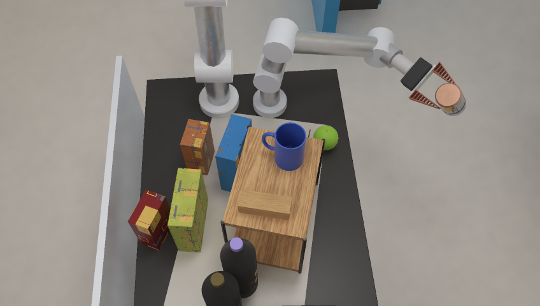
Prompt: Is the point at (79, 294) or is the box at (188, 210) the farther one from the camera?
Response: point at (79, 294)

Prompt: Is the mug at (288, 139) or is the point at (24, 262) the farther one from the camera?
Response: point at (24, 262)

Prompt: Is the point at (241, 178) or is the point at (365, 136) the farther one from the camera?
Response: point at (365, 136)

